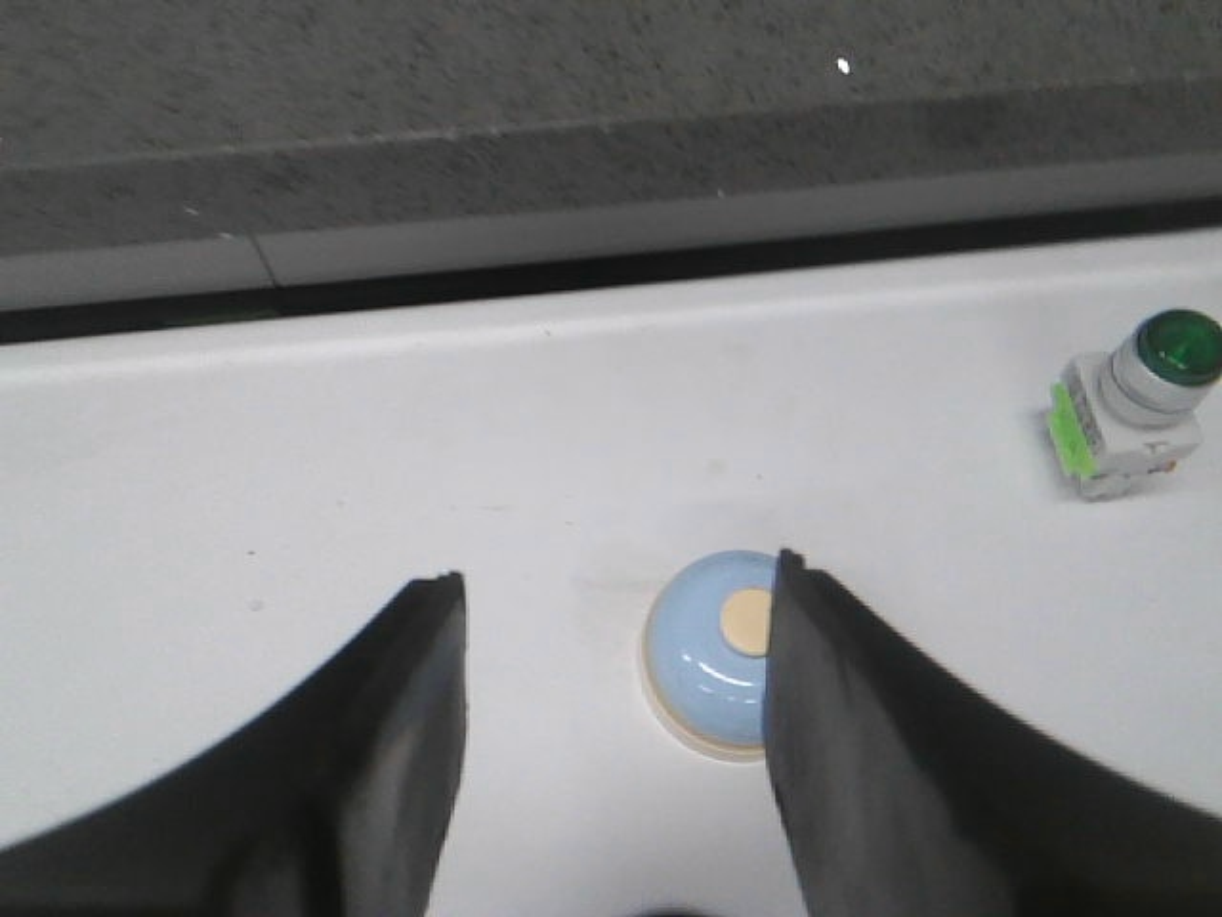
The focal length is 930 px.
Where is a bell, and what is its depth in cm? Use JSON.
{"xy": [711, 648], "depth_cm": 27.4}
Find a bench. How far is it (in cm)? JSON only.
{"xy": [289, 459], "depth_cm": 34.1}
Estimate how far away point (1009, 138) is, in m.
0.315
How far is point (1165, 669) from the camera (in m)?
0.304
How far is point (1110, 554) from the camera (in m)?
0.322
